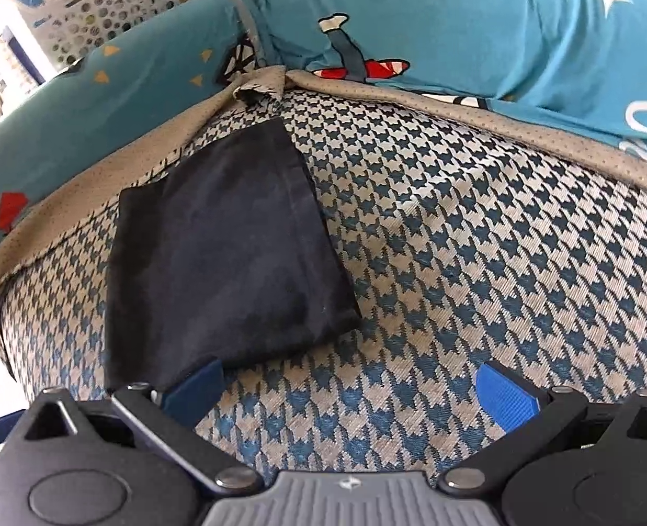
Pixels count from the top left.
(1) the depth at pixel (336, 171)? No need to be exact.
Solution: 36 centimetres.
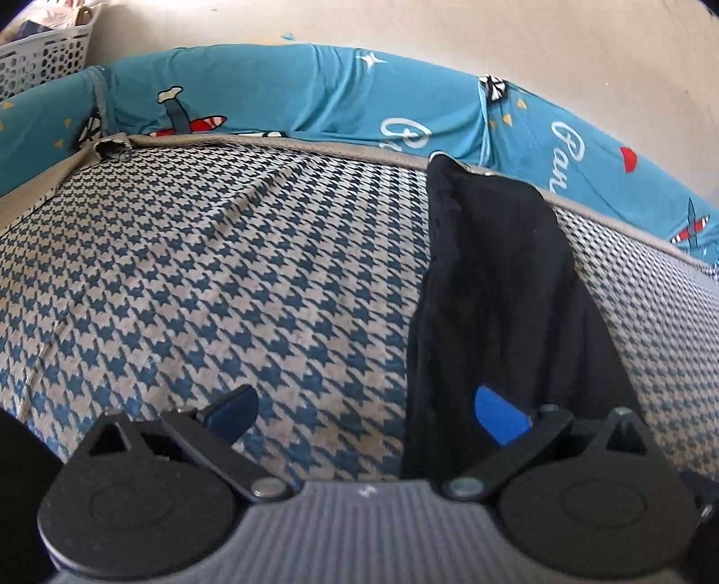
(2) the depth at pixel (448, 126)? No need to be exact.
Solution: 46 centimetres.
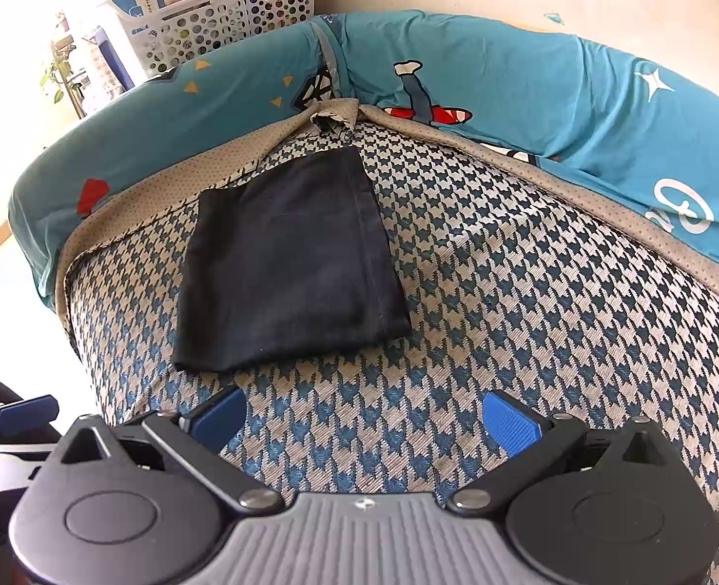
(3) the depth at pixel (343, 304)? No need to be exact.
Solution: 27 centimetres.
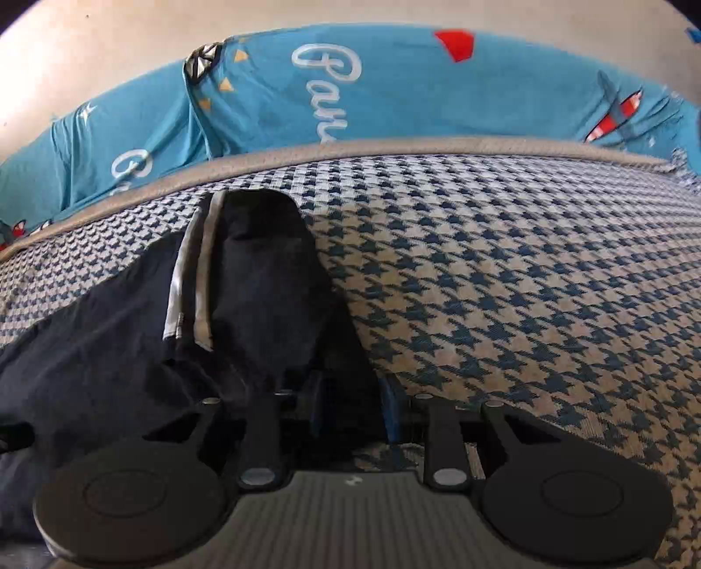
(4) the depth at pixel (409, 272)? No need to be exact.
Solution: 23 centimetres.
